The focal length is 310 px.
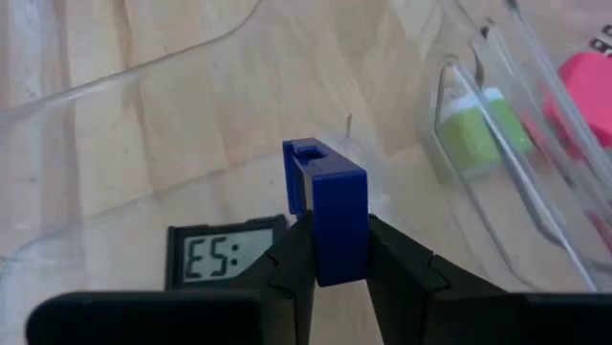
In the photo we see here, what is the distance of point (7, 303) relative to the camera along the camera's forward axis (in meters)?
0.174

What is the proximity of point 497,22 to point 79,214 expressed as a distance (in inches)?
11.67

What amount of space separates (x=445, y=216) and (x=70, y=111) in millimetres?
253

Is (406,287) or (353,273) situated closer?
(406,287)

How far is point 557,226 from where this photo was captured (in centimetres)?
16.2

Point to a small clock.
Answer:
(225,259)

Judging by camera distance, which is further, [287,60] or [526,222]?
[287,60]

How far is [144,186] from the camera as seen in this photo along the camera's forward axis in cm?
19.0

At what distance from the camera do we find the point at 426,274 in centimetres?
6.3

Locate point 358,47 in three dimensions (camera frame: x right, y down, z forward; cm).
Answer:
(3.4, -8.5, 20.8)

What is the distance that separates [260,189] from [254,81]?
7.5 cm

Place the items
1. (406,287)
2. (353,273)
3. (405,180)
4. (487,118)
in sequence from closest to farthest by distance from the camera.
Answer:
(406,287) → (353,273) → (487,118) → (405,180)

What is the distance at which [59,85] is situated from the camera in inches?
8.63

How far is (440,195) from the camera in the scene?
173 mm

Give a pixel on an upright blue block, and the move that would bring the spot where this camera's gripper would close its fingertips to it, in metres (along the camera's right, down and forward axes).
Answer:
(330, 213), offset (-0.004, -0.007, -0.020)

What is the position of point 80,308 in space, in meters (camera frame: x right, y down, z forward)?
(-0.026, 0.015, 0.034)

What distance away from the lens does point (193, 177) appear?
189 millimetres

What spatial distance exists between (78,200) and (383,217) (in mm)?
186

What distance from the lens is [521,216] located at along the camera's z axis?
0.544 ft
